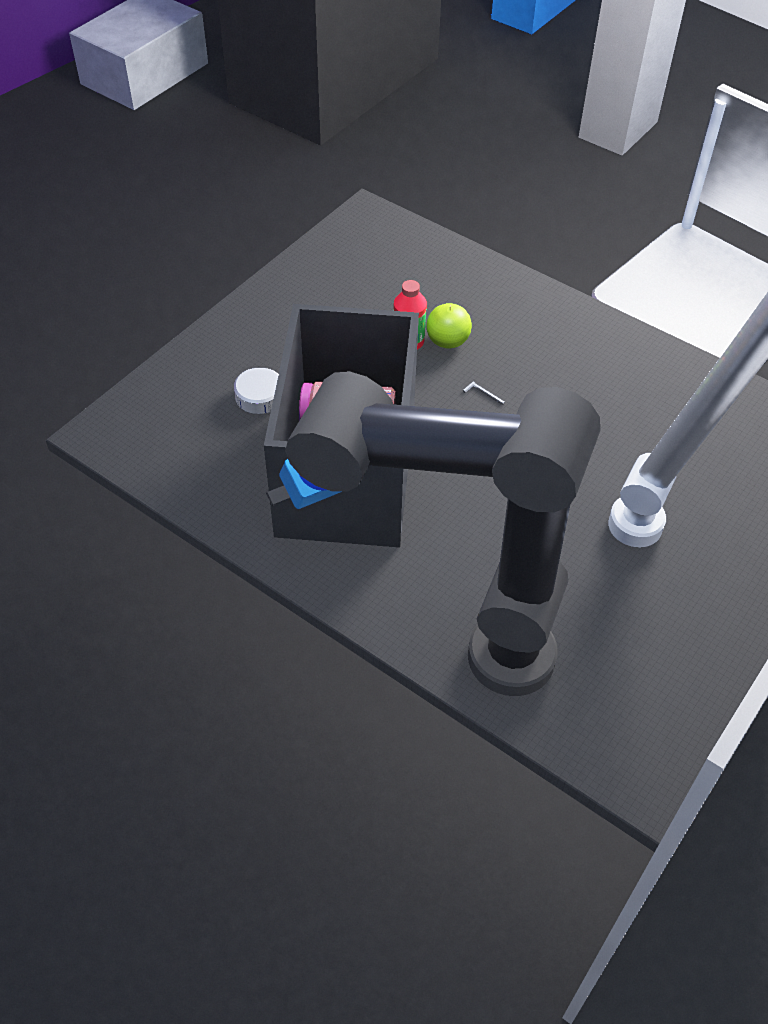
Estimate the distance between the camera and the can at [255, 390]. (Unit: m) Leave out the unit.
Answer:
1.89
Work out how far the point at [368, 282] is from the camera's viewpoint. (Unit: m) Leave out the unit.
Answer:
2.12
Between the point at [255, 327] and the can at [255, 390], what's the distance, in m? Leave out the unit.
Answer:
0.20
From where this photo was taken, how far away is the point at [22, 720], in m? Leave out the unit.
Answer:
2.51
